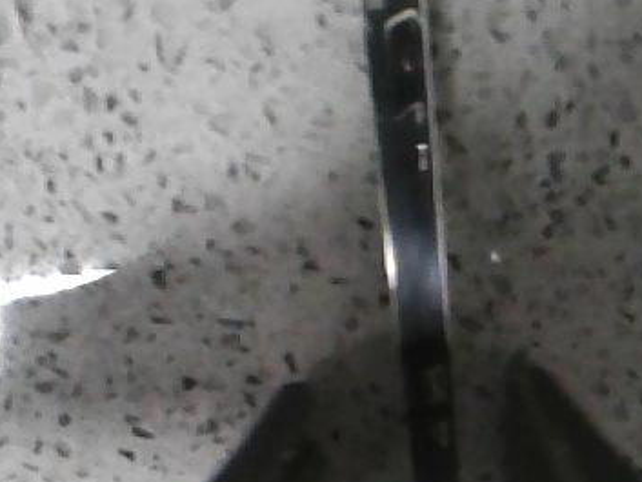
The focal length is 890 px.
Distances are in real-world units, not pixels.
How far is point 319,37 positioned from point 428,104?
0.016m

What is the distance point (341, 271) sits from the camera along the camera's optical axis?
12.1cm

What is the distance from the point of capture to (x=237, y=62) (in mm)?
114

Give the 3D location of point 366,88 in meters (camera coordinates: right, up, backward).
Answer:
(0.006, 0.020, -0.114)

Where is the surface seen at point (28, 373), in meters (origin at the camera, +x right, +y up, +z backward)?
(-0.039, -0.017, -0.125)

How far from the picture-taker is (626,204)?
0.118 meters

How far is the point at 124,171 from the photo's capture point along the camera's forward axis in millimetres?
118

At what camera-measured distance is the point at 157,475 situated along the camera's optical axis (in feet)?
0.420

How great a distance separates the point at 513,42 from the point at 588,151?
0.70 inches

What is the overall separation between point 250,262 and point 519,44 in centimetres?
4.5

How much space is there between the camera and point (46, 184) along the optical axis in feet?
0.388

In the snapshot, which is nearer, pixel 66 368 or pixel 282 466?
pixel 282 466

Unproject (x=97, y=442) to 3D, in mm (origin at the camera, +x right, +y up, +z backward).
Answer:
(-30, -27, -127)

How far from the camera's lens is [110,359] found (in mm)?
124

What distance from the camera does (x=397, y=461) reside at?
127 mm

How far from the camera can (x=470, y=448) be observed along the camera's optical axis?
0.127 m

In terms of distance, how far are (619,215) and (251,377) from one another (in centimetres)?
5.4

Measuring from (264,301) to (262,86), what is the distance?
2.9 cm

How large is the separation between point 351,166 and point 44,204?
40 millimetres
